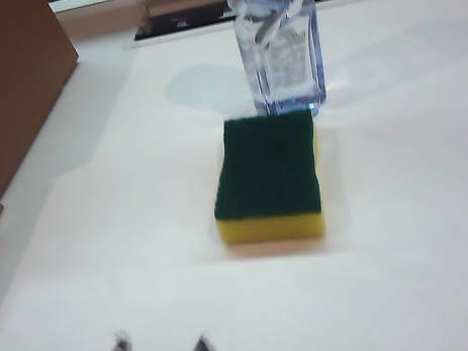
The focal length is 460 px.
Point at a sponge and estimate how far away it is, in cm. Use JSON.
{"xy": [270, 177], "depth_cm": 31.2}
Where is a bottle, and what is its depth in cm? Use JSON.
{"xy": [273, 14], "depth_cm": 32.1}
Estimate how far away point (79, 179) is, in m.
0.417
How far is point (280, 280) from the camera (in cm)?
28.6
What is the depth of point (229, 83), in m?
0.456
